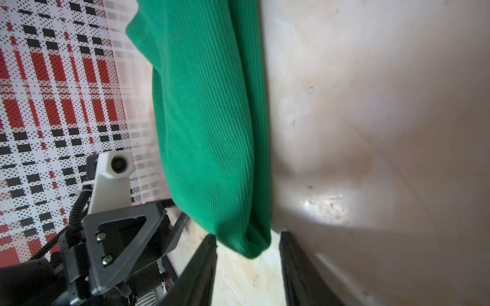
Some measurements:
fingertips → the green cloth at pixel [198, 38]: 4.1 inches
